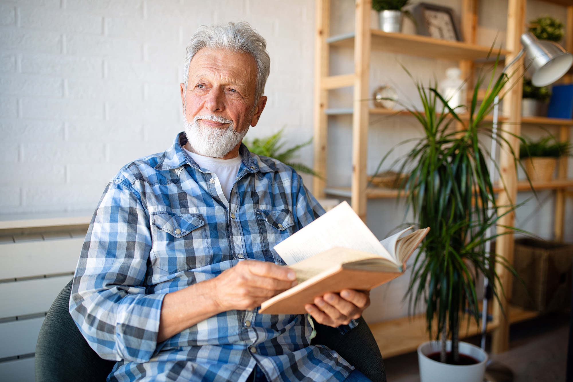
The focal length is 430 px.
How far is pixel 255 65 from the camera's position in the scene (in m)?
1.41

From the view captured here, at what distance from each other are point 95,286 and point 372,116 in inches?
79.9

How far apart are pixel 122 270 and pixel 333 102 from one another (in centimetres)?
179

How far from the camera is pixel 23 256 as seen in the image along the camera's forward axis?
5.21ft

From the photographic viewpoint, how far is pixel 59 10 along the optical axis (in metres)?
1.82

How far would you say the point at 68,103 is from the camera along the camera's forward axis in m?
1.86

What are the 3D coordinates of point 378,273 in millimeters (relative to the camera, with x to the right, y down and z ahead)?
(171, 154, 801)

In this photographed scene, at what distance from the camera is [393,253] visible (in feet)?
2.85

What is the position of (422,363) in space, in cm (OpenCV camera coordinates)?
(61, 78, 193)

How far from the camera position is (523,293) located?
3.00m

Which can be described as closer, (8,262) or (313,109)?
(8,262)

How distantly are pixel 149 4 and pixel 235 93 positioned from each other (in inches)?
38.0

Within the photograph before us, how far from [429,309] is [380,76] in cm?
147

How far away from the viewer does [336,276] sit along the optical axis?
765mm

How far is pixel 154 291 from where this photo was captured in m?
1.12

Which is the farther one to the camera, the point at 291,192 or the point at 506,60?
the point at 506,60

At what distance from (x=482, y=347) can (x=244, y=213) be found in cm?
189

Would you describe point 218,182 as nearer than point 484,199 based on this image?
Yes

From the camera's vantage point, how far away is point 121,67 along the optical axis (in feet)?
6.41

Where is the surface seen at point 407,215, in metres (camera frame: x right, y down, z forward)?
(0.81, 0.17, 2.86)

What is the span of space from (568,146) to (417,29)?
1519mm

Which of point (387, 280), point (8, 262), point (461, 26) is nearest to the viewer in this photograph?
point (387, 280)

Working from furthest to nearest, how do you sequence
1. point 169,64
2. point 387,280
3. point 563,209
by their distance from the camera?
point 563,209 → point 169,64 → point 387,280
